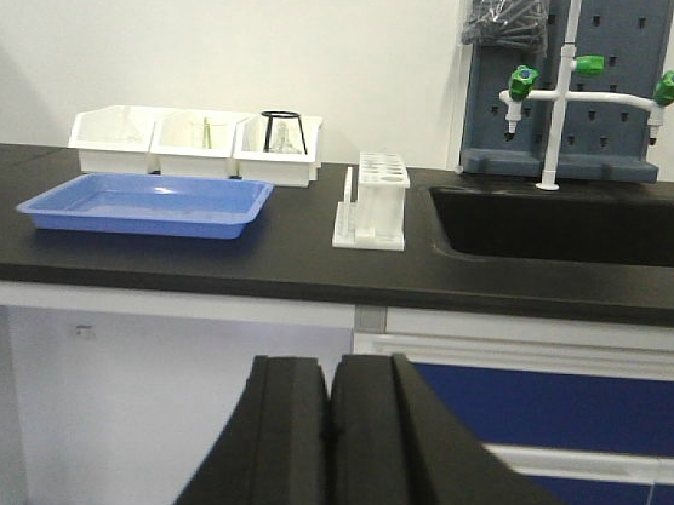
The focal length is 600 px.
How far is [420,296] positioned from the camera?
699 millimetres

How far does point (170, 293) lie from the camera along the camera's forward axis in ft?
2.35

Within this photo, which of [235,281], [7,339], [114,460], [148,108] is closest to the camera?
[235,281]

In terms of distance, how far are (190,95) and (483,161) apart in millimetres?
673

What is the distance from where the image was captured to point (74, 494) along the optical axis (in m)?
1.28

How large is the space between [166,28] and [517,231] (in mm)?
876

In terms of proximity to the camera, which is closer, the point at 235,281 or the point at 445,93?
the point at 235,281

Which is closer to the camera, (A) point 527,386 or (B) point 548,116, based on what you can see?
(A) point 527,386

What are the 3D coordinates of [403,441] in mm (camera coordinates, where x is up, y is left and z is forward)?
(-30, -10, 95)

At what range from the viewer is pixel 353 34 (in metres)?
1.30

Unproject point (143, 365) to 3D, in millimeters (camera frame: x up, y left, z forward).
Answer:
(-220, 377, 1172)

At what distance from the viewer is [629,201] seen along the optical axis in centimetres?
115.5

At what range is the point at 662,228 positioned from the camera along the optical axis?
1.16m

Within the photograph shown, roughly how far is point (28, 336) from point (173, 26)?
0.72 metres

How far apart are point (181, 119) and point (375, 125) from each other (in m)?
0.43

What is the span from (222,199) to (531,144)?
70.5 cm

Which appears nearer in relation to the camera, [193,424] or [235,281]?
[235,281]

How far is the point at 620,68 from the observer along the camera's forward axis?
1259 millimetres

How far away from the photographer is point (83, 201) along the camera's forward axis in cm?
96.6

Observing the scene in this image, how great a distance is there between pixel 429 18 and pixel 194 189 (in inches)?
25.44

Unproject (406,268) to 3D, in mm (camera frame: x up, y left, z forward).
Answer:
(-20, -88, 759)

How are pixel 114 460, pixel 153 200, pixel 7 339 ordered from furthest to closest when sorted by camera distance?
1. pixel 114 460
2. pixel 7 339
3. pixel 153 200

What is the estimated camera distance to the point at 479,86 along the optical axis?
1288 millimetres
